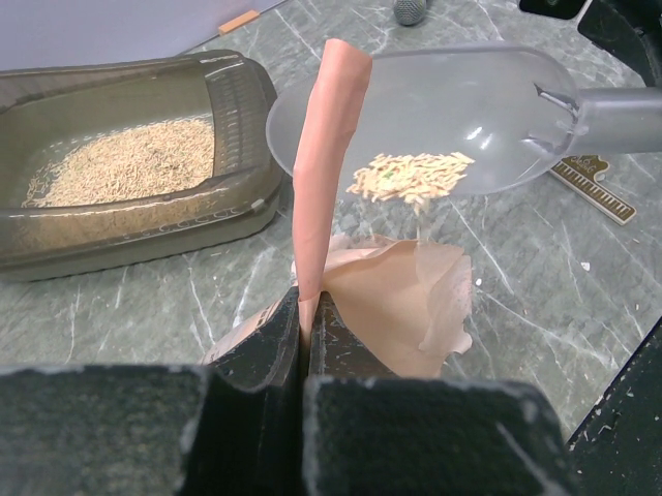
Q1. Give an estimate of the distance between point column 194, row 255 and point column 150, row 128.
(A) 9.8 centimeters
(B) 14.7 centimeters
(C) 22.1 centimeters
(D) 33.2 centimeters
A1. C

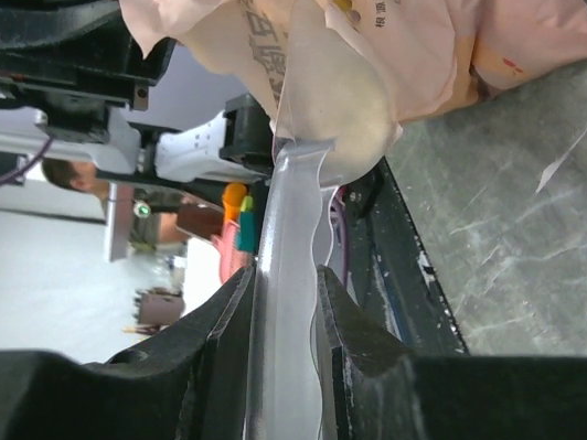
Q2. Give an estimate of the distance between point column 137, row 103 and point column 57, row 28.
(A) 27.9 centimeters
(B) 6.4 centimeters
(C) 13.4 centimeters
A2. B

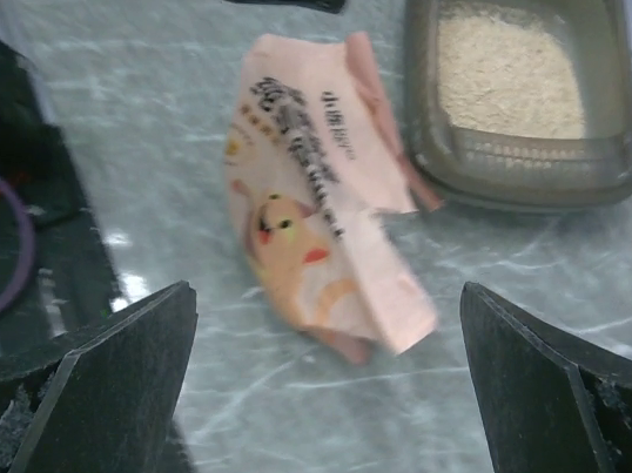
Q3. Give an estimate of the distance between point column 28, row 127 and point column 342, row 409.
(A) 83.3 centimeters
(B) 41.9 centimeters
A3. B

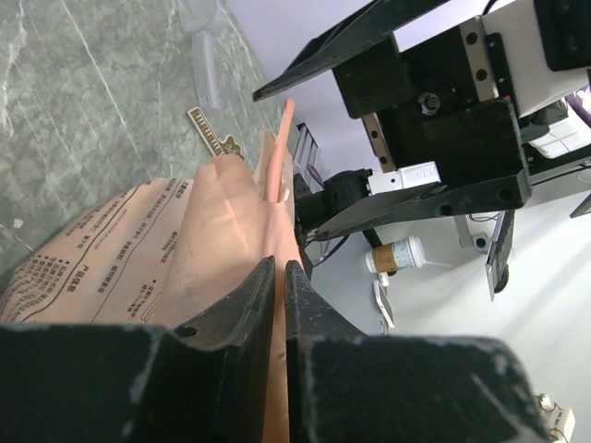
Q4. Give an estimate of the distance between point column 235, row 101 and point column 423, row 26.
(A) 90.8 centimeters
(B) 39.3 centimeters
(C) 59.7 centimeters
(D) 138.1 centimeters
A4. B

